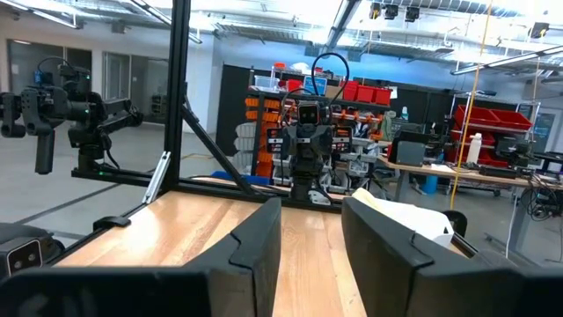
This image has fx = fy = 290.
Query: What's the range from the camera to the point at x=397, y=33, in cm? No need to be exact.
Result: 451cm.
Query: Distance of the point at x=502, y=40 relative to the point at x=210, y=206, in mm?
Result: 5237mm.
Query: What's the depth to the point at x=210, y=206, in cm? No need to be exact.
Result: 70cm.
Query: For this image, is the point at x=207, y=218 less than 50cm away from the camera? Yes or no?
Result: No.
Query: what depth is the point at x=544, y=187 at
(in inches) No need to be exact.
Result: 90in.
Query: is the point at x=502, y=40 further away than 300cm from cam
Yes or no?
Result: Yes.
